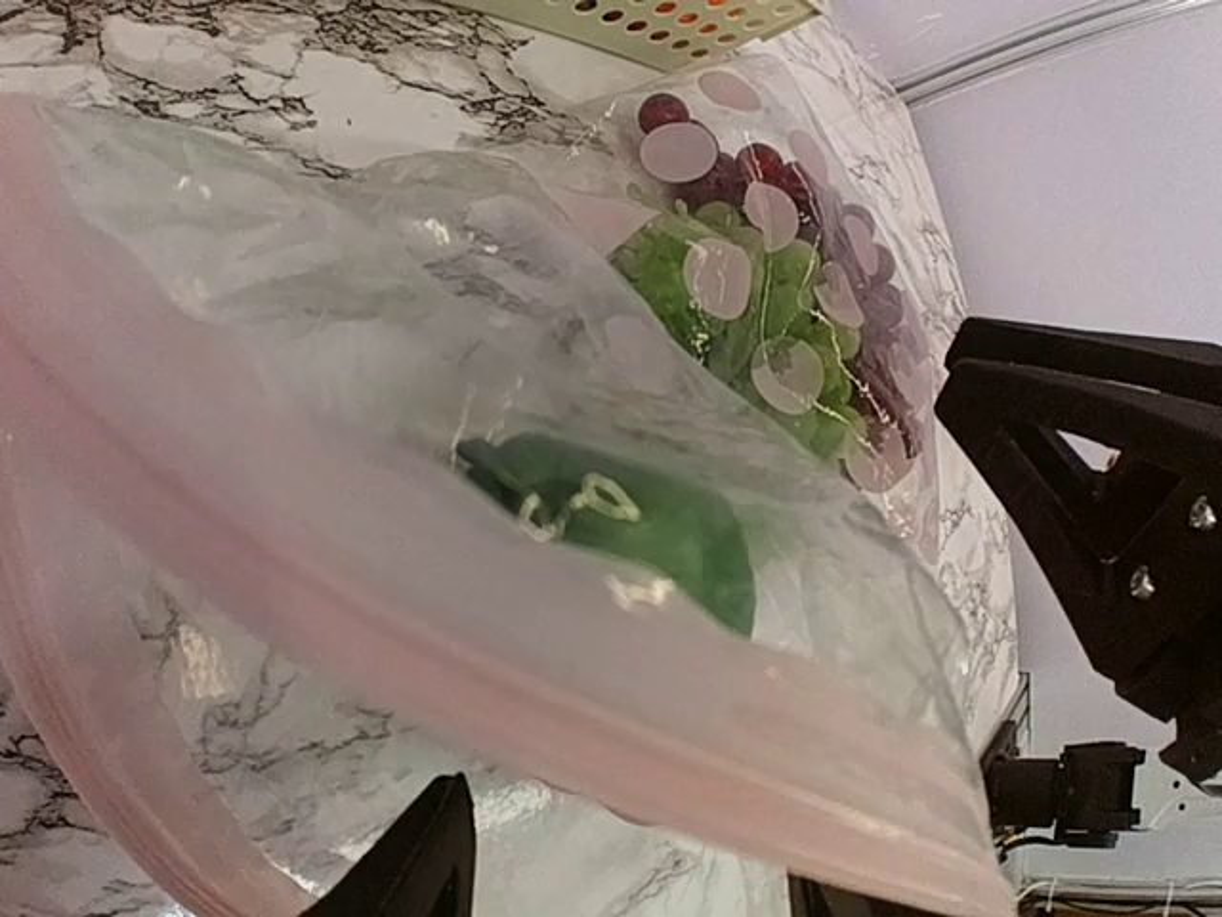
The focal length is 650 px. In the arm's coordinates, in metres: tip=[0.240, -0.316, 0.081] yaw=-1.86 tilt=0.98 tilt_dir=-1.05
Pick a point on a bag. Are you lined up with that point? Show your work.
Bag: at (371, 419)
Going straight down, the gripper lands at: (416, 739)
Offset right in the picture ~ -0.015 m
Offset up in the picture ~ 0.078 m
Picture right, in the arm's axes = (cos(yaw), sin(yaw)) = (cos(-1.86), sin(-1.86)) = (-0.285, -0.958)
Picture up, in the arm's axes = (-sin(yaw), cos(yaw)) = (0.958, -0.285)
Move = offset right * picture right + offset up * picture up = -0.015 * (-0.285, -0.958) + 0.078 * (0.958, -0.285) = (0.079, -0.008) m
Target = tip + move = (0.240, -0.316) + (0.079, -0.008) = (0.319, -0.324) m
Length of the move = sqrt(0.079**2 + (-0.008)**2) = 0.079 m
Lined up (within 0.02 m)? 0.079 >= 0.02, so no
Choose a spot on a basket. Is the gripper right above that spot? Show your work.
Basket: at (655, 33)
Going straight down, the gripper lands at: (416, 739)
Offset right in the picture ~ 0.070 m
Offset up in the picture ~ 0.266 m
Picture right, in the arm's axes = (cos(yaw), sin(yaw)) = (cos(-1.86), sin(-1.86)) = (-0.285, -0.958)
Picture up, in the arm's axes = (-sin(yaw), cos(yaw)) = (0.958, -0.285)
Move = offset right * picture right + offset up * picture up = 0.070 * (-0.285, -0.958) + 0.266 * (0.958, -0.285) = (0.235, -0.143) m
Target = tip + move = (0.240, -0.316) + (0.235, -0.143) = (0.475, -0.459) m
Length of the move = sqrt(0.235**2 + (-0.143)**2) = 0.275 m
Lined up (within 0.02 m)? 0.275 >= 0.02, so no
